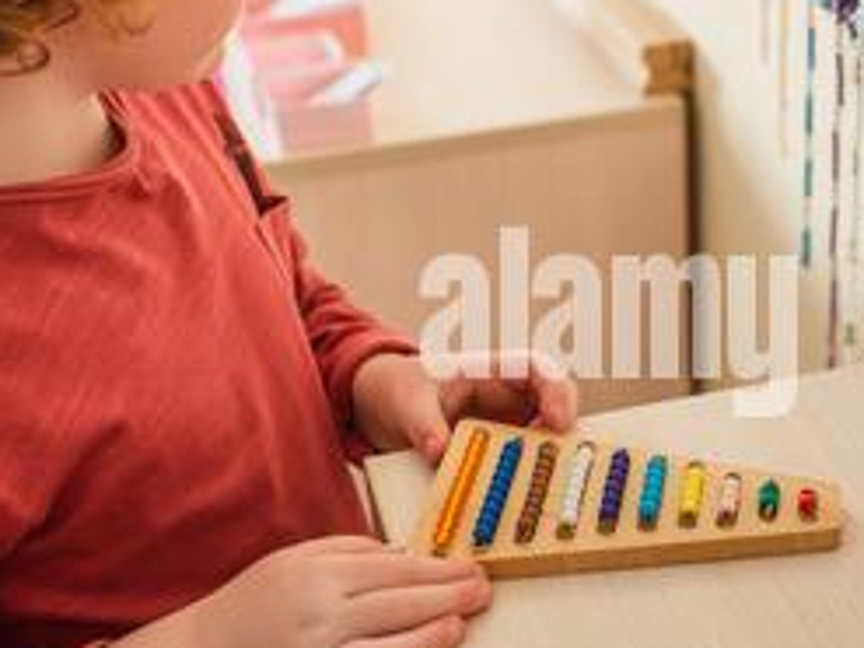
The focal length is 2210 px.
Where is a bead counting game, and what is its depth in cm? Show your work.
Pixel: (610, 506)
Endpoints: (432, 499), (841, 516)
Size in the image = sqrt((841 - 432)^2 + (516 - 499)^2) = 409 px
True size: about 15.9 cm
Depth = focal length * true size / size in the image = 2210 * 15.9 / 409 = 85.9 cm
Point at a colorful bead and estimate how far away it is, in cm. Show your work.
Pixel: (459, 488)
Endpoints: (438, 551), (484, 432)
Size in the image = sqrt((484 - 438)^2 + (551 - 432)^2) = 128 px
True size: about 5.2 cm
Depth = focal length * true size / size in the image = 2210 * 5.2 / 128 = 89.8 cm
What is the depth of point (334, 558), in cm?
81.9
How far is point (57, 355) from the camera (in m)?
0.873
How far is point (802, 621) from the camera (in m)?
0.818
